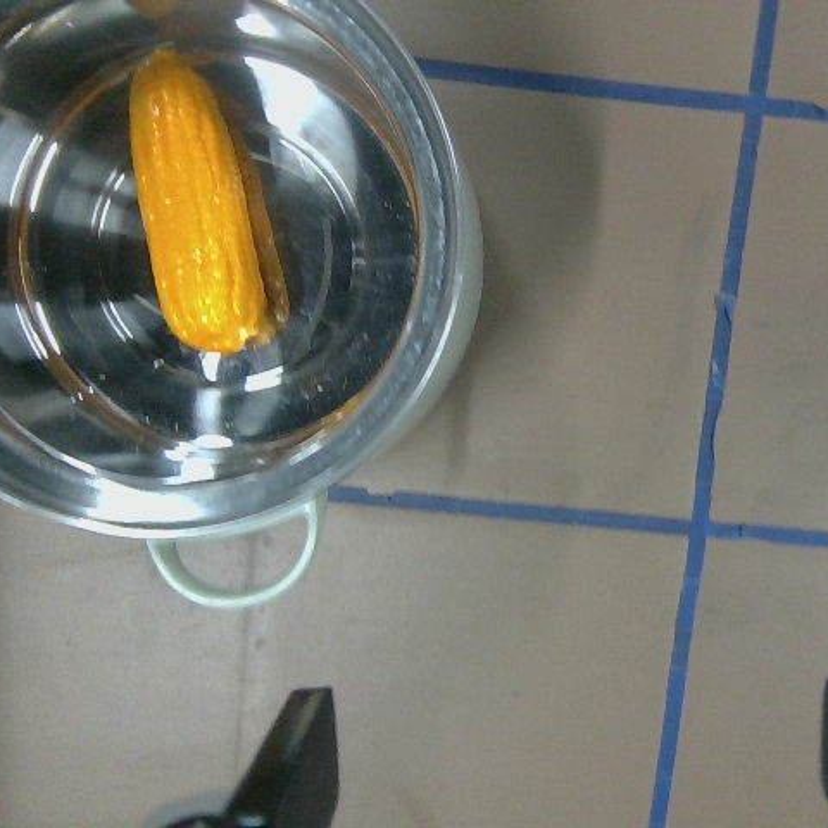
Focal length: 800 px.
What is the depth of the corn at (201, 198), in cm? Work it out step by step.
Actual span ~ 13.5 cm
Endpoints: (170, 50), (233, 350)
Span in pixels = sqrt((233 - 170)**2 + (350 - 50)**2) = 307 px
Depth = focal length * actual span / span in pixels = 800 * 13.5 / 307 = 35.2 cm
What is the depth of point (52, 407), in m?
0.340
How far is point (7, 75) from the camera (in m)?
0.323
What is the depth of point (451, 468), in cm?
44.4
